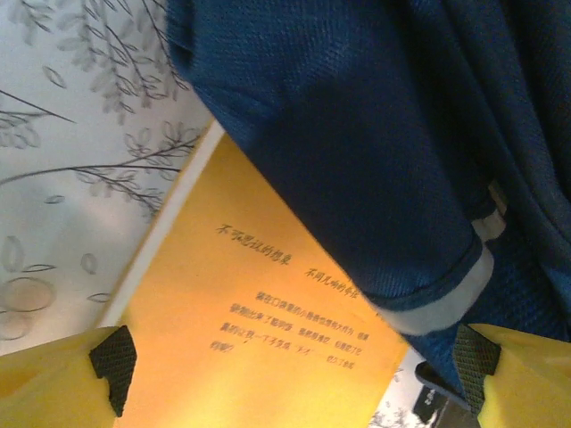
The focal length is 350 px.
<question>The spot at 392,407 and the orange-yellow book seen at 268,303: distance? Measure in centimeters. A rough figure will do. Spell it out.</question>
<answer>fourteen centimetres</answer>
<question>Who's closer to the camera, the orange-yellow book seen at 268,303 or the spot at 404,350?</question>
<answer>the orange-yellow book seen at 268,303</answer>
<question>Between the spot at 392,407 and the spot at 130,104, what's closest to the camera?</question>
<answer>the spot at 130,104</answer>
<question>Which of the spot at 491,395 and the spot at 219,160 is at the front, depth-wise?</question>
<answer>the spot at 491,395</answer>
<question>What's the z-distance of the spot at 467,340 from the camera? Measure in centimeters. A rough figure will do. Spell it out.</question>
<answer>nine centimetres</answer>
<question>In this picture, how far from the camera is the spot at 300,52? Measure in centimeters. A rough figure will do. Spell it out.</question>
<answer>eight centimetres</answer>
